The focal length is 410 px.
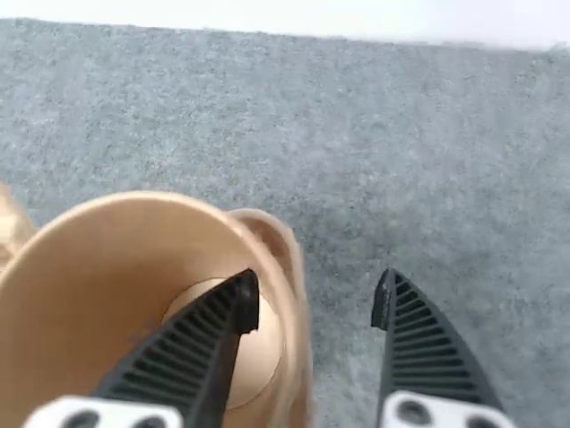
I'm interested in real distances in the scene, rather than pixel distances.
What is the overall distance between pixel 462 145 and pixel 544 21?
0.444 ft

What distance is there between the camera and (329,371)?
26.0 cm

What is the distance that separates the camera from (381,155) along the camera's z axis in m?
0.32

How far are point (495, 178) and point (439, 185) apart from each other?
0.135 feet

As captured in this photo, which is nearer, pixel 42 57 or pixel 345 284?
pixel 345 284

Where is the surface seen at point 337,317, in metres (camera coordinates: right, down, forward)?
(0.035, 0.069, 0.273)

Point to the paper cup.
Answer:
[105, 285]

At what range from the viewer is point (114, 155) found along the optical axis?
33.6 cm

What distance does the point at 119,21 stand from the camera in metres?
0.40

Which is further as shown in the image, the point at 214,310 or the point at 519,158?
the point at 519,158

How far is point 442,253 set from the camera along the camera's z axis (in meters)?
0.29

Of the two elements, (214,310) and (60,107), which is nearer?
(214,310)

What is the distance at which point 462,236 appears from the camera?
0.951 feet

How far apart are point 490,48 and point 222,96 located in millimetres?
235

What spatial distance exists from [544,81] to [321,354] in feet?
0.94

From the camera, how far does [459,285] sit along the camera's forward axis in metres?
0.28

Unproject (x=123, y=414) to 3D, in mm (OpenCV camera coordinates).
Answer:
(-28, 35, 72)

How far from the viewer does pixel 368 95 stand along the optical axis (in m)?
0.34
